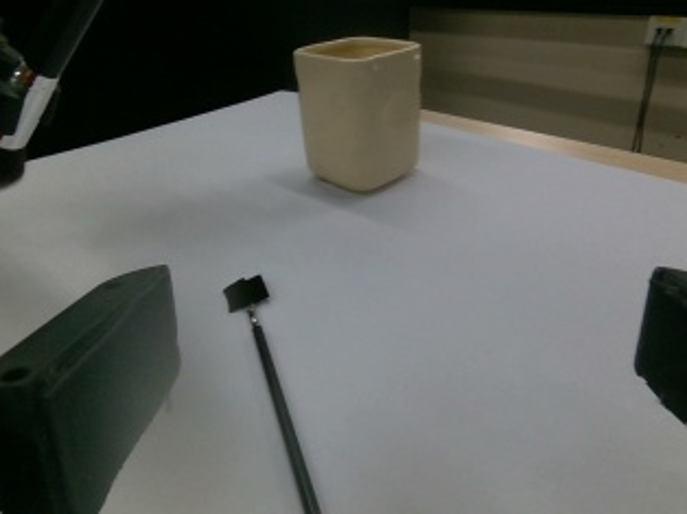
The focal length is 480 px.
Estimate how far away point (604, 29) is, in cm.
129.9
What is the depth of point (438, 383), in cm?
22.3
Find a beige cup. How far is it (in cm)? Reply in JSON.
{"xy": [357, 73], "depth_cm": 33.9}
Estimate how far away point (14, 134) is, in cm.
23.9
